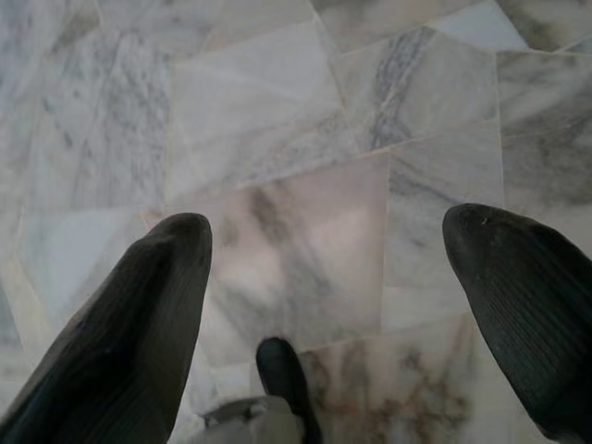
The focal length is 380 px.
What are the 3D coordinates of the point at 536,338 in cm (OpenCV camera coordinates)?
(4.3, 2.1, 6.5)

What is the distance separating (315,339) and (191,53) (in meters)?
0.650

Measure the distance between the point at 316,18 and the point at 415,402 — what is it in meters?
0.769

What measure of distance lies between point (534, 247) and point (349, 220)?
0.629m

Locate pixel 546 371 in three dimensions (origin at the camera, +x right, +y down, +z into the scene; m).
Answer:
(0.044, 0.027, 0.065)

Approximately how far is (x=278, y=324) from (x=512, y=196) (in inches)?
18.99

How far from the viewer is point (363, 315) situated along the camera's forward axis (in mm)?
663

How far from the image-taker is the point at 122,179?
2.532 ft

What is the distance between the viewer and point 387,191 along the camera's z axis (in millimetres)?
695

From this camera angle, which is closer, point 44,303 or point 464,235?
point 464,235

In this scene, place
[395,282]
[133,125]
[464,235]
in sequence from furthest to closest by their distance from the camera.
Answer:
[133,125]
[395,282]
[464,235]

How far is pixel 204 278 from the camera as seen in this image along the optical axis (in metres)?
0.095

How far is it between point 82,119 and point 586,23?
1054 millimetres

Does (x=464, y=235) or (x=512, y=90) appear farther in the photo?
(x=512, y=90)

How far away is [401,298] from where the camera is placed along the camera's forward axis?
658 millimetres

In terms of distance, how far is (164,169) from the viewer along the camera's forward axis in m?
0.762

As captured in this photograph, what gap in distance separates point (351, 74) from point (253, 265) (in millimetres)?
425

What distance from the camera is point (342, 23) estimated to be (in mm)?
770

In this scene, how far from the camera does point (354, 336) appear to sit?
0.661 m

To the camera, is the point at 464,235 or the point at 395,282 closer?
the point at 464,235

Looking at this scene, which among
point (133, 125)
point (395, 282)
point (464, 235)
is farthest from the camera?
point (133, 125)

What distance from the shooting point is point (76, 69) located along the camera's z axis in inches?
33.19

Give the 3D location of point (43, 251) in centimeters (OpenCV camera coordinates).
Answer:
(-51.8, 6.8, 77.0)
